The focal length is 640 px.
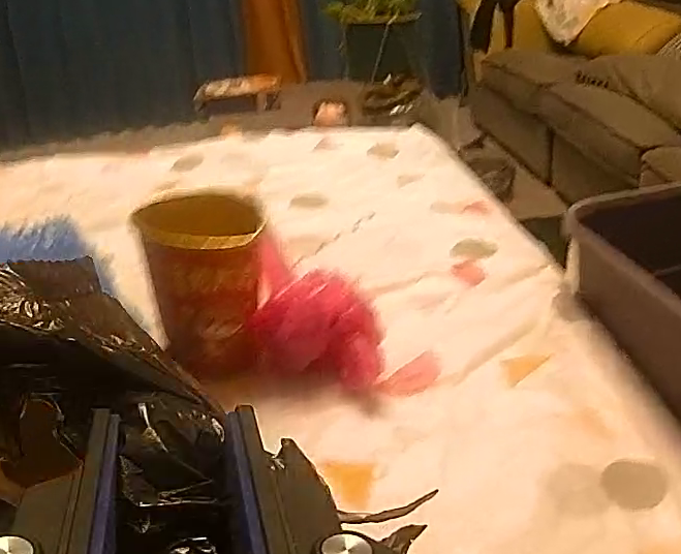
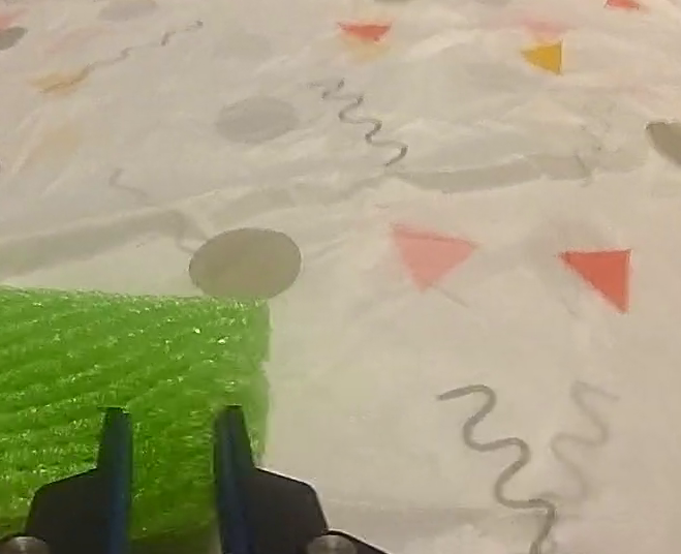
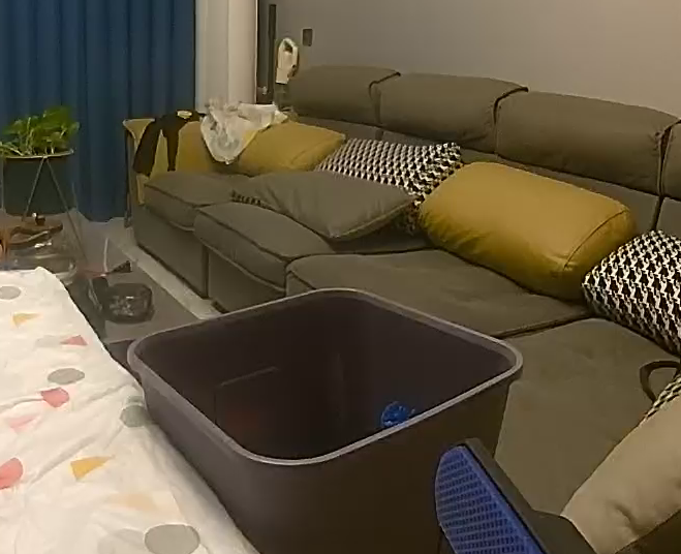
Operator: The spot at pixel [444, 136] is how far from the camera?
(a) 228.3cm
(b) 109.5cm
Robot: a
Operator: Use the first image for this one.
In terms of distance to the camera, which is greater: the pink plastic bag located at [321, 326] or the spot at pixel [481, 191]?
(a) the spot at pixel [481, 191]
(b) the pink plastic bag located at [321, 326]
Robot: a
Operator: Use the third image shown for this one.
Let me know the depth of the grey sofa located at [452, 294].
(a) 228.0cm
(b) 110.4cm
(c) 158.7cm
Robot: c
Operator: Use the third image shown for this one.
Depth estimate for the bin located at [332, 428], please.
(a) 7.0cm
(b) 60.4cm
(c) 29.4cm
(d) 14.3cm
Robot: b
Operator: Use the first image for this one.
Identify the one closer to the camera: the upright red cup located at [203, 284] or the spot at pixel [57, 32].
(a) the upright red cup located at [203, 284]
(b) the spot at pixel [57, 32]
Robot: a
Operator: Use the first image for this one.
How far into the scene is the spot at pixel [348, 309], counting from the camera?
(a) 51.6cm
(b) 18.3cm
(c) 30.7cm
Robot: c
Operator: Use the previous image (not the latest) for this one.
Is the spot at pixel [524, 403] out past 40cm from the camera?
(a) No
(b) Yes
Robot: a
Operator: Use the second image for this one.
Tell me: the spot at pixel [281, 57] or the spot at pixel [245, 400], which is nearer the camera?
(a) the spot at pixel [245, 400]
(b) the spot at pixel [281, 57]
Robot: a
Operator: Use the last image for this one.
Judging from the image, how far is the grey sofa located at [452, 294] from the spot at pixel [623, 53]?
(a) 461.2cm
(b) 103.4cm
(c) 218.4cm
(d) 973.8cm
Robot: b
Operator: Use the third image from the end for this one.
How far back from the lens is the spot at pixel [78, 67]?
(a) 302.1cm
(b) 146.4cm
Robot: a
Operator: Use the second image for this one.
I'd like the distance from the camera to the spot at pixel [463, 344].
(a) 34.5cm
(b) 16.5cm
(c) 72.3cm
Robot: b
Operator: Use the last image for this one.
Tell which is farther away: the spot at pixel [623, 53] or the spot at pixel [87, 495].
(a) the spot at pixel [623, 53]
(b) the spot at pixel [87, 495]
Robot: a
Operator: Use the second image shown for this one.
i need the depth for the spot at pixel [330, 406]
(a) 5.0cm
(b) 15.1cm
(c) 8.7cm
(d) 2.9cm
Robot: b
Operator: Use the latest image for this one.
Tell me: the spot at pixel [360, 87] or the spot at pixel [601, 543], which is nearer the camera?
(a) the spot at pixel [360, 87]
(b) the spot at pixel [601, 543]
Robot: b
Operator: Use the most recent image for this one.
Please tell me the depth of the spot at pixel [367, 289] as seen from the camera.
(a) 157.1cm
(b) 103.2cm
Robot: a
